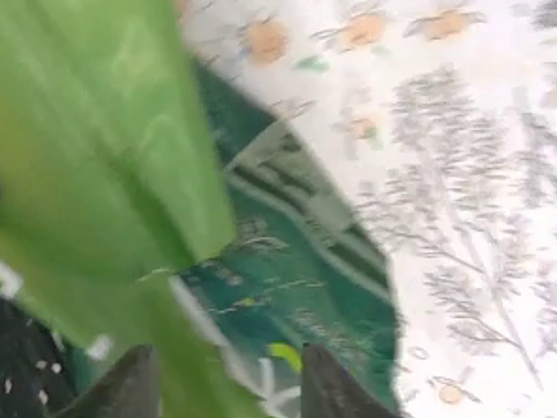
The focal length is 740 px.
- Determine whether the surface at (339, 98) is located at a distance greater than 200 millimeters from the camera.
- yes
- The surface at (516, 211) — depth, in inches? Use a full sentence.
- Seen from the camera, the surface at (516, 211) lies at a depth of 13.3 inches.
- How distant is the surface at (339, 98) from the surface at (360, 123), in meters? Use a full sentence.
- The actual distance between the surface at (360, 123) and the surface at (339, 98) is close to 0.014 meters.
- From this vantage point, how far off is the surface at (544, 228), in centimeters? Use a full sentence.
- The camera is separated from the surface at (544, 228) by 33.7 centimeters.
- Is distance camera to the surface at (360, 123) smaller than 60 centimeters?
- yes
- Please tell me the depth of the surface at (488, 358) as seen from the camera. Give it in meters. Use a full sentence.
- The estimated depth of the surface at (488, 358) from the camera is 0.347 meters.
